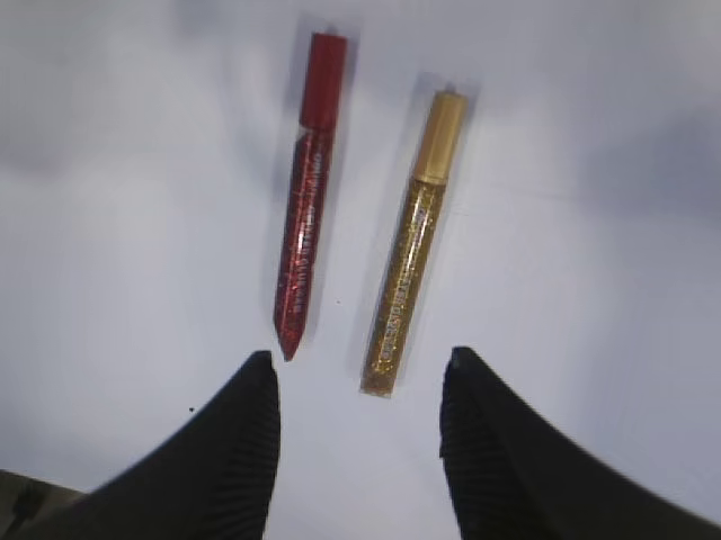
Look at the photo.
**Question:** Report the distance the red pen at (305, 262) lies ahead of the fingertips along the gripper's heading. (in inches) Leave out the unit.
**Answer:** 3.9

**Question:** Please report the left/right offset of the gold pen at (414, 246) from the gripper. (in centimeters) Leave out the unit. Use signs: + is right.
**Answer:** 2.3

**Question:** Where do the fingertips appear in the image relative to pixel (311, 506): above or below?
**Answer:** above

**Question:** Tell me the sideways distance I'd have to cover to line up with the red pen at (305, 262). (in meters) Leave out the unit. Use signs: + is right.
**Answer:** -0.019

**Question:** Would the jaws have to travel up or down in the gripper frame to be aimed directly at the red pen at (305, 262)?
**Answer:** down

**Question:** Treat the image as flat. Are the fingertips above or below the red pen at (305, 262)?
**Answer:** below

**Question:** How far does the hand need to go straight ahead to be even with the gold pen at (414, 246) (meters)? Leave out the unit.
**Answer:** 0.092

